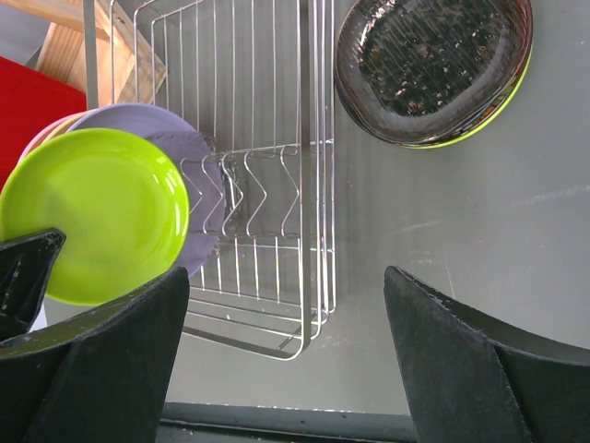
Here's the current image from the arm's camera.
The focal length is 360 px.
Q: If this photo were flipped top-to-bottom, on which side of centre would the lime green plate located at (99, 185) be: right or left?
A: left
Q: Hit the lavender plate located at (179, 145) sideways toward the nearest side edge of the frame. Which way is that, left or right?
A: left
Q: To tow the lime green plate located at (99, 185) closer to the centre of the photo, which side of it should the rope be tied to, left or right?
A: right
